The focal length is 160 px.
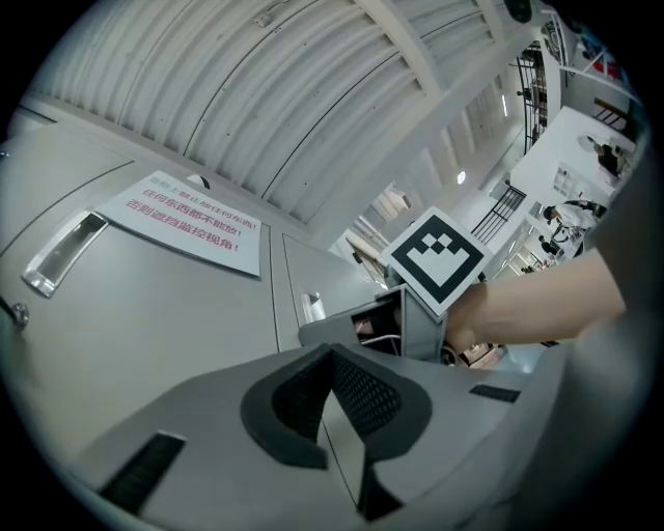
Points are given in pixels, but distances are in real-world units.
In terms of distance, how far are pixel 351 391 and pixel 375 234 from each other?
4.918m

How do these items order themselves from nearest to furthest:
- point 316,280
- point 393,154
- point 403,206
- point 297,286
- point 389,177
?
point 297,286 < point 316,280 < point 393,154 < point 389,177 < point 403,206

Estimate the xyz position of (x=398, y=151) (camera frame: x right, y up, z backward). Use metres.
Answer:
(0.530, 0.857, -1.020)

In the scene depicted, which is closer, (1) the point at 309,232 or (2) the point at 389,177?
(2) the point at 389,177

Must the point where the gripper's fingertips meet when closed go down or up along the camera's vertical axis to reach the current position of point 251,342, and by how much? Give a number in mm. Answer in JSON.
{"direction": "down", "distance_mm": 21}

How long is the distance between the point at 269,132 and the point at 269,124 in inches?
2.10

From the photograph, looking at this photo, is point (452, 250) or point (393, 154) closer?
point (452, 250)

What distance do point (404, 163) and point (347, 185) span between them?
51.1cm

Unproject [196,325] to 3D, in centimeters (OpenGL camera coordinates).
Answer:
(-10.9, -5.2, -9.9)

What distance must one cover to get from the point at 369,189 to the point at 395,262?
1.250 meters

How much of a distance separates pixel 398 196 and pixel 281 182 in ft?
13.087

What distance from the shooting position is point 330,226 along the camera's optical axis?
4.369 ft

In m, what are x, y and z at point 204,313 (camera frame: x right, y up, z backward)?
(-0.110, -0.046, -0.111)

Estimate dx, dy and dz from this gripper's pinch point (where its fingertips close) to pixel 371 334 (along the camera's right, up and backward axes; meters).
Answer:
(0.027, -0.009, -0.015)

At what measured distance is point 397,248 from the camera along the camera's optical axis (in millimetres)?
117

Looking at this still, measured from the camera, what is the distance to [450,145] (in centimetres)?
346.4

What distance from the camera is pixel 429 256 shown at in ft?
0.343

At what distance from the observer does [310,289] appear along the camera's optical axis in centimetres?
24.9

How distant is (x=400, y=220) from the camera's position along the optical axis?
5.019 meters

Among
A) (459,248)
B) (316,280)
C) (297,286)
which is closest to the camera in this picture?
(459,248)

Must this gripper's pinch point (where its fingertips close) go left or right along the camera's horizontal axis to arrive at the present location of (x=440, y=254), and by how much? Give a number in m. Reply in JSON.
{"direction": "right", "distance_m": 0.072}

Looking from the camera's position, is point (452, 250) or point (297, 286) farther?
point (297, 286)

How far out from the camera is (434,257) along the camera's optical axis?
10.3 centimetres

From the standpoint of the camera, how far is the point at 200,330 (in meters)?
0.099

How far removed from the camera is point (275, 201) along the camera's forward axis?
1.285 metres

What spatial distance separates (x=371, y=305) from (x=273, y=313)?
11.0cm

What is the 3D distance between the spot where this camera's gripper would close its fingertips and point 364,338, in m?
0.031
